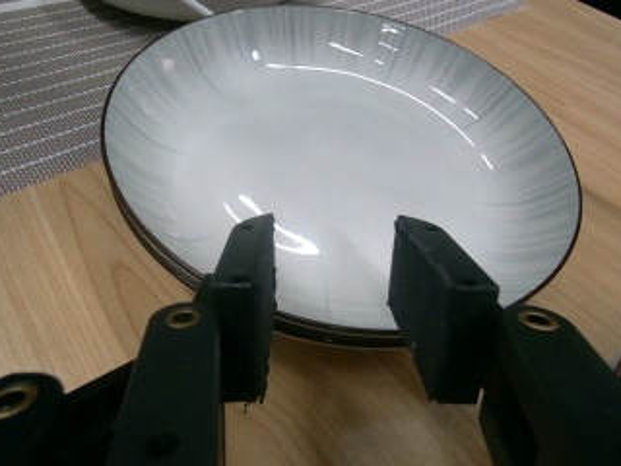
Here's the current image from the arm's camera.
How far off is the plate at column 338, row 125 from whoever took this picture? (in m) Digits only.
Answer:
0.208
I want to know how far pixel column 608, row 99 is from the camera. (in m) Digits only.
Answer:
0.294
pixel column 406, row 199 or pixel column 119, row 261 nearer to camera
Answer:
pixel column 119, row 261
Depth of pixel column 534, row 325 from the viewer? (in m) Digits only.
Answer:
0.070
Determine whether pixel column 261, row 321 or pixel column 433, row 166 is closer to the camera.
Answer:
pixel column 261, row 321
